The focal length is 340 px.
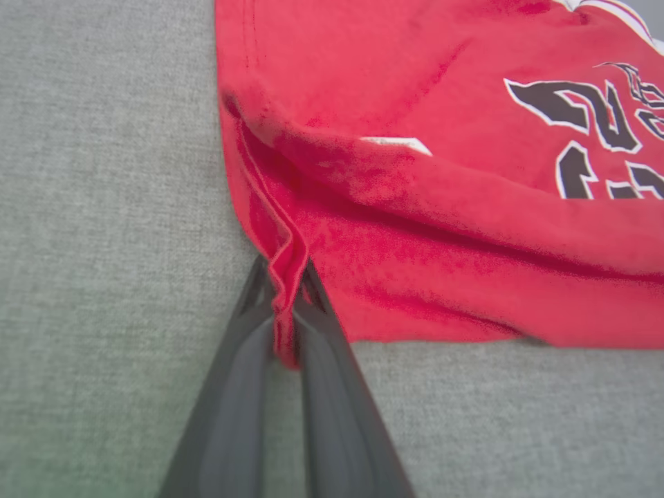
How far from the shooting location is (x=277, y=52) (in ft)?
0.457

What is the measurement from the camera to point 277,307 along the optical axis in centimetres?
8.0

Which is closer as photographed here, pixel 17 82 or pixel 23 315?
pixel 23 315

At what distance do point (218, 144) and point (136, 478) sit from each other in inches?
3.84

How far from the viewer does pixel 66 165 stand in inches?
3.66

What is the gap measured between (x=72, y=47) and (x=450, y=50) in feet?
0.568

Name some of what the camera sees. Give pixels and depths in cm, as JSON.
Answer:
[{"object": "red hem", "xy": [283, 277], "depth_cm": 9.0}]

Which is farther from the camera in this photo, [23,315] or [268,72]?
[268,72]

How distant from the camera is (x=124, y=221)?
9.2 cm

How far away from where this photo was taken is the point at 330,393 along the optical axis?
0.213ft

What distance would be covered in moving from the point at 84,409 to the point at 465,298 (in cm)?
11.1

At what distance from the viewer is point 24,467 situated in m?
0.067

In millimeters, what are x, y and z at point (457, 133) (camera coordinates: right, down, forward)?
(52, -49, 147)

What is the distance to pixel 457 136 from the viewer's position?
0.478ft

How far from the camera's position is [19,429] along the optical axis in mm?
69

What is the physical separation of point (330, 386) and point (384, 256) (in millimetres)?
53

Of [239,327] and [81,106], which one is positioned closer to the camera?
[239,327]

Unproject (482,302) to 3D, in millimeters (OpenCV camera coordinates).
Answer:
(48, 17, 116)
